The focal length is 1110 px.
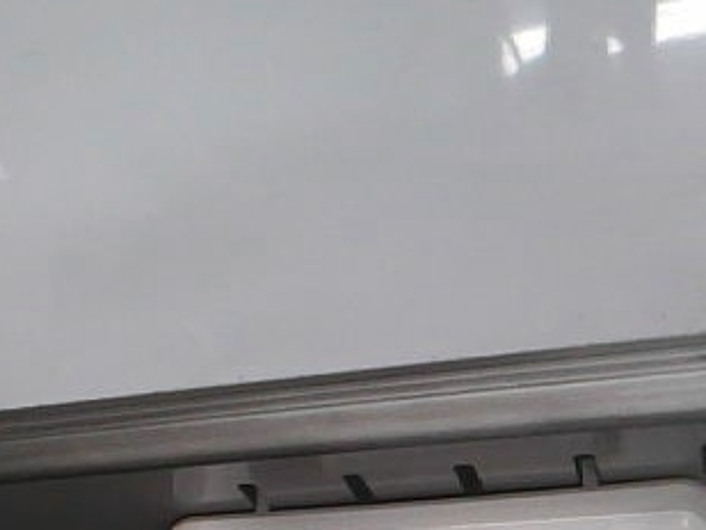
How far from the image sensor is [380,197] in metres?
0.257

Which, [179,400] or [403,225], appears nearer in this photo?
[403,225]

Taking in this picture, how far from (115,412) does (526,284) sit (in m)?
0.110

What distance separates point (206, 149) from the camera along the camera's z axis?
0.862 ft

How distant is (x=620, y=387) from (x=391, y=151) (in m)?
0.073

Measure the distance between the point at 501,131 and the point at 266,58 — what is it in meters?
0.055

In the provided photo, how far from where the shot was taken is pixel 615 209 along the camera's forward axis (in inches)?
9.70

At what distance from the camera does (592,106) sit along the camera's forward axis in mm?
242

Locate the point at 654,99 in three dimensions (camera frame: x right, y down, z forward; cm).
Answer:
(6.2, -3.4, 24.0)

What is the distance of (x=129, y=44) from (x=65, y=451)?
0.106 meters

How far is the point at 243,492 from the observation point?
41.0 cm

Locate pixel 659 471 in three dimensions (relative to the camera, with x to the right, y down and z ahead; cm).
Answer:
(10.4, 7.1, 38.8)

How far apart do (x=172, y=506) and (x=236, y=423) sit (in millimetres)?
156

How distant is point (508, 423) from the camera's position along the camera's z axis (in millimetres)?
259

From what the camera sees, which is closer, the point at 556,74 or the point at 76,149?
the point at 556,74

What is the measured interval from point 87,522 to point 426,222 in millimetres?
237

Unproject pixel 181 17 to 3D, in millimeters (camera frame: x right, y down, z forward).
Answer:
(-39, -56, 257)

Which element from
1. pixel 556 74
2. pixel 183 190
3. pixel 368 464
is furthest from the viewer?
pixel 368 464

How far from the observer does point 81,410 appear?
28.7cm

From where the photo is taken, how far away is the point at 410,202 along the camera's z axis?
25.5 centimetres

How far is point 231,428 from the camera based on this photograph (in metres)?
0.277

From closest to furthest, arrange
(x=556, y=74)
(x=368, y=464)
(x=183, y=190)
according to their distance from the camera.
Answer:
(x=556, y=74) → (x=183, y=190) → (x=368, y=464)

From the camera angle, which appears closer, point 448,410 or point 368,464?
point 448,410
